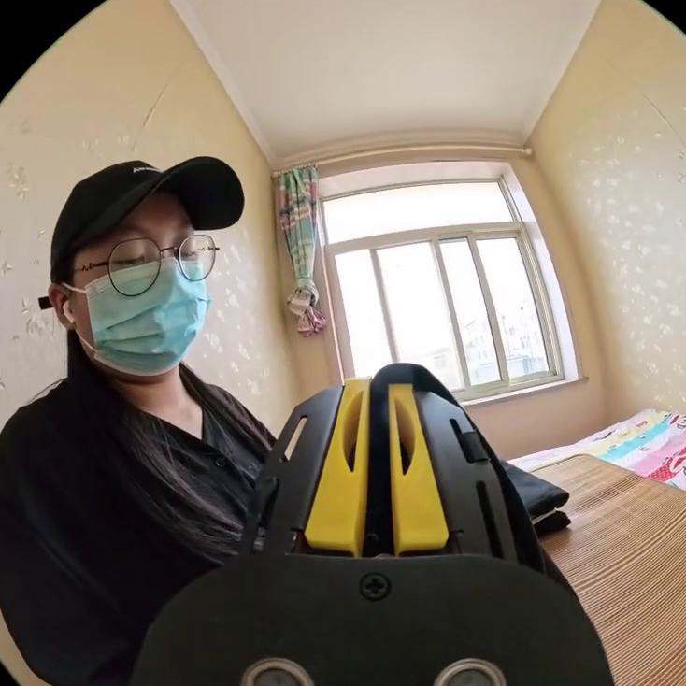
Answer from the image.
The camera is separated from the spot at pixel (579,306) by 5.2 feet.
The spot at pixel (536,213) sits 5.9 feet from the camera.
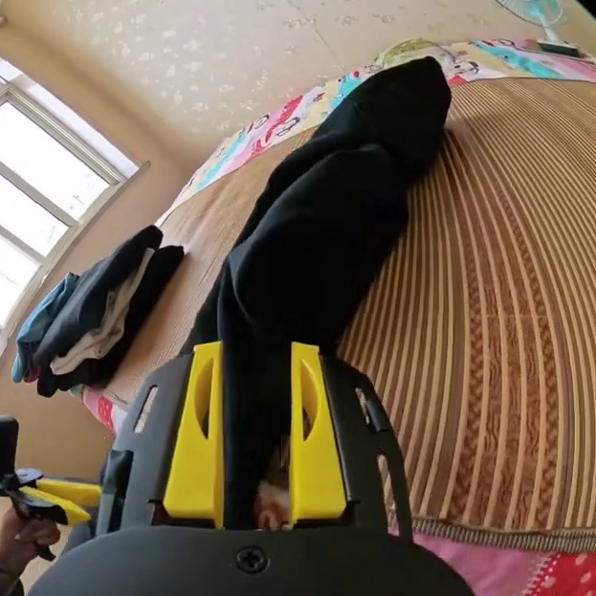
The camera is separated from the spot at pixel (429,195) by 1.0 feet.
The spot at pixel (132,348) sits 1.5 feet from the camera.
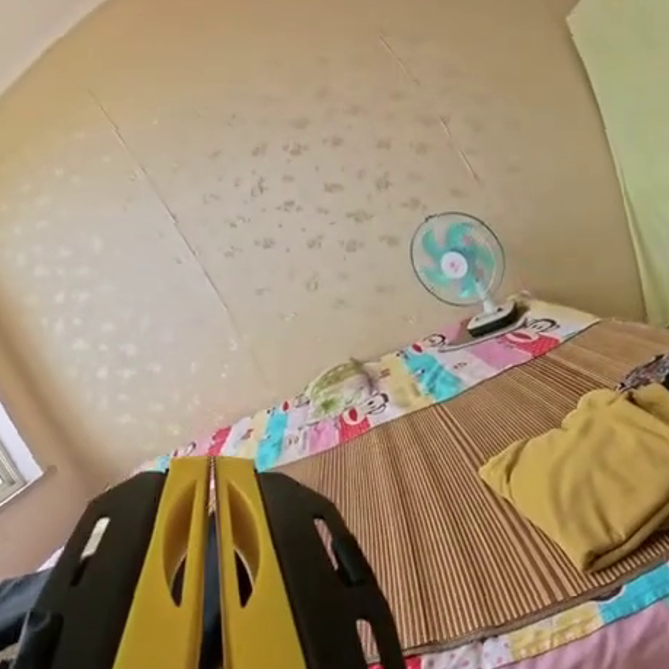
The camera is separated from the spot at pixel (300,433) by 5.0 feet.
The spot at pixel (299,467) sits 3.9 feet from the camera.
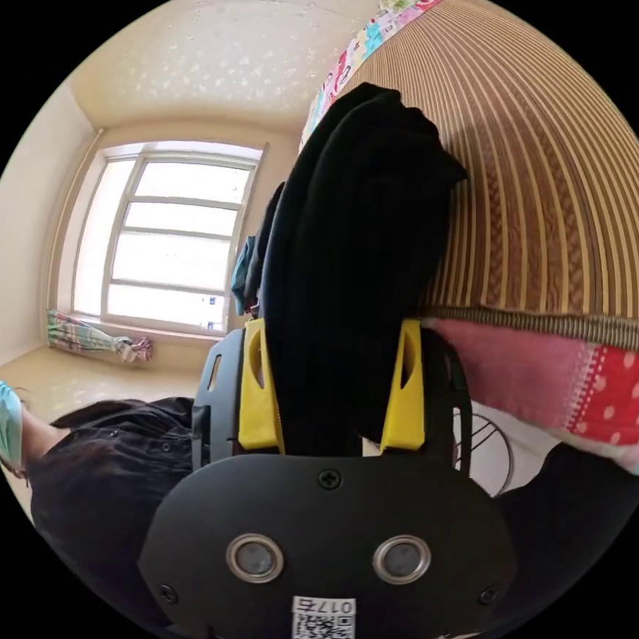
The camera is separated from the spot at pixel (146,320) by 5.0 feet.
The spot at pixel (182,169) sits 4.8 feet from the camera.
